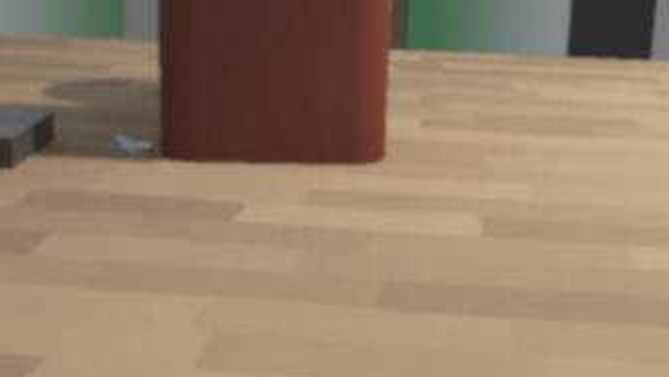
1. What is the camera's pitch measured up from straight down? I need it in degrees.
roughly 75°
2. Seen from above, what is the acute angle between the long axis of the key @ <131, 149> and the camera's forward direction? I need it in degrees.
roughly 28°
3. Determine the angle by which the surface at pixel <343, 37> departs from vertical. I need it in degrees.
roughly 0°
